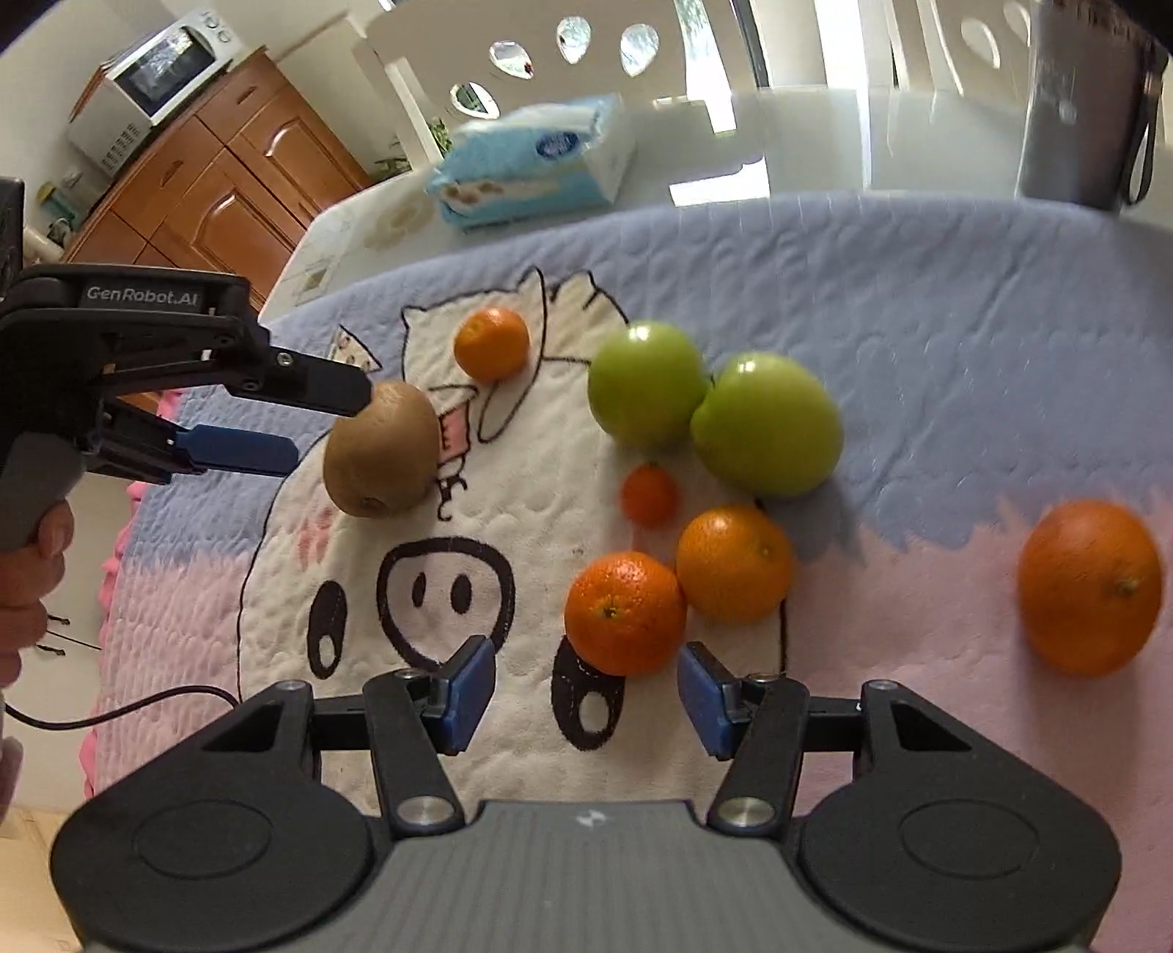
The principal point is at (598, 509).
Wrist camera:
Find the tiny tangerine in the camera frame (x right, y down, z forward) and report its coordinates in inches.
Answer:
(0.8, -0.3, 7.8)
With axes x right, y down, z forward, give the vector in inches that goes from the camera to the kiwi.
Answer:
(-3.5, -1.0, 8.7)
